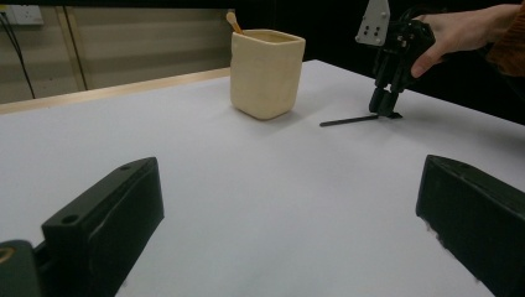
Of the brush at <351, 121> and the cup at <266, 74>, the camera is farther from the brush.
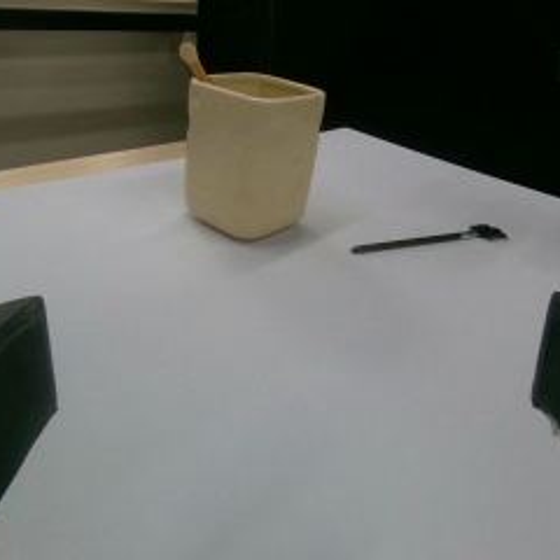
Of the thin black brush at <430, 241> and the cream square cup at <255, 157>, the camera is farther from the thin black brush.
